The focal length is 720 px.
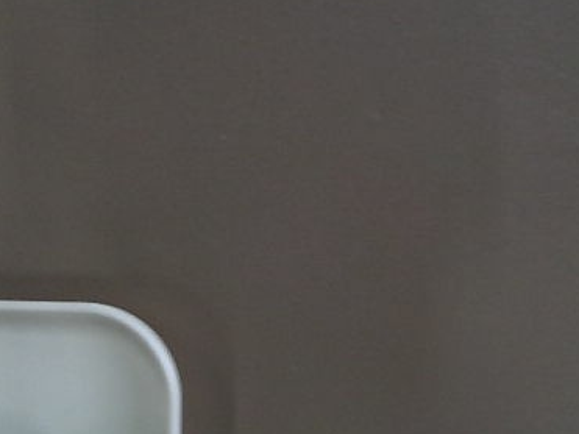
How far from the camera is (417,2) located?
244 mm

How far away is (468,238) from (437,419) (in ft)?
0.211

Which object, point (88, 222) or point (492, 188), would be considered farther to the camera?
point (88, 222)

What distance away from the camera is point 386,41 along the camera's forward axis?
0.246 meters

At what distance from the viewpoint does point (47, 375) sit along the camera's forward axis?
267mm

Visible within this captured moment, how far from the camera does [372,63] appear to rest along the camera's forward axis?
0.247m

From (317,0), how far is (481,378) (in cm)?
14.1

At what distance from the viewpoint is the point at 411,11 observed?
0.801 feet

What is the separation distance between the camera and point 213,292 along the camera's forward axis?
0.851 ft

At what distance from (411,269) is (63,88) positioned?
0.141 m

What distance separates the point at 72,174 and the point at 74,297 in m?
0.046

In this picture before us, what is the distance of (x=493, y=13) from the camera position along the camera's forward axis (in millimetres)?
240

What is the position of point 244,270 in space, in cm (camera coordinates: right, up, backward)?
(-1.6, -1.9, -25.7)

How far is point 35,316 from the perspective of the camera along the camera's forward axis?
0.268 metres

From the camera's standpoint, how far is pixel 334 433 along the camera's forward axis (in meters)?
0.255

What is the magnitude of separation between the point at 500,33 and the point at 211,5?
3.87 inches

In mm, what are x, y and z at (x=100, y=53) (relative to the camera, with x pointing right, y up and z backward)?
(-68, 58, -262)

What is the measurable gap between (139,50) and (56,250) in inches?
3.12

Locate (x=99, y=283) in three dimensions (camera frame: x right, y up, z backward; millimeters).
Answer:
(-70, -25, -266)
